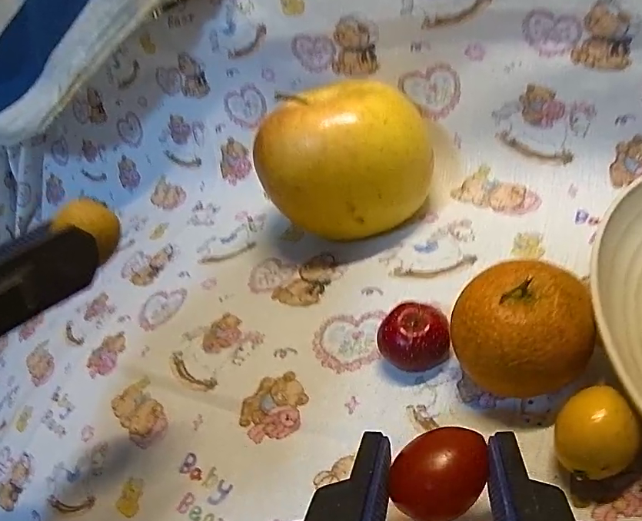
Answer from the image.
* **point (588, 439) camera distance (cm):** 10.9
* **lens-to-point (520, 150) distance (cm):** 23.6
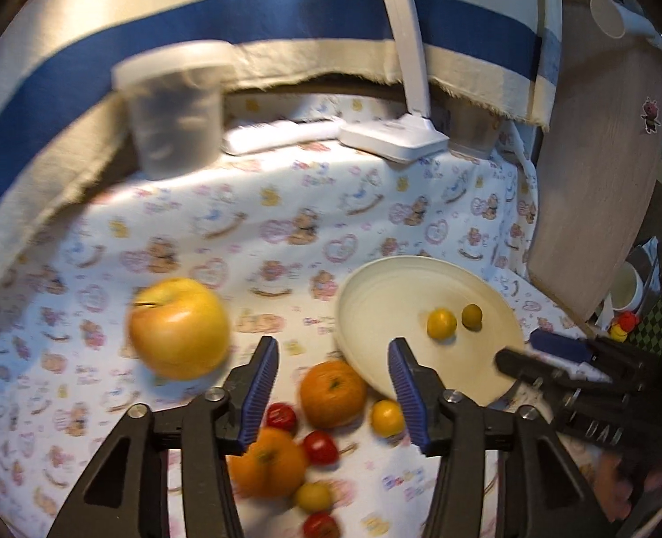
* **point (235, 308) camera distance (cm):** 25.9
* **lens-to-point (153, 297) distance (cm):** 17.8
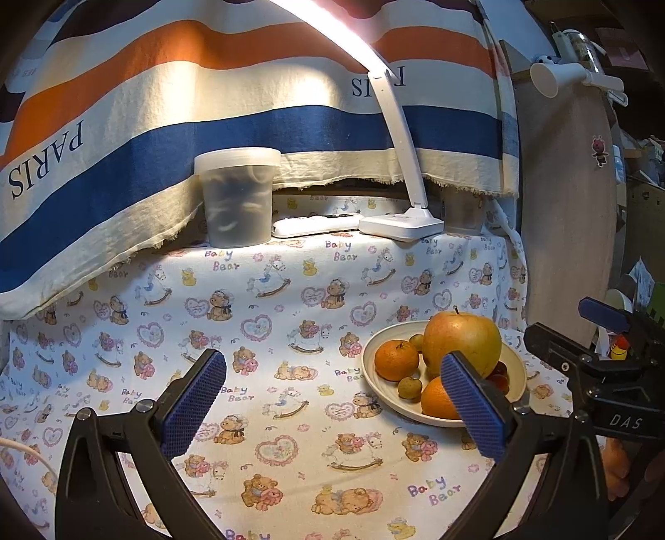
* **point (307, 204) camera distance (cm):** 38.1
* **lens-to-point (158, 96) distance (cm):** 15.9
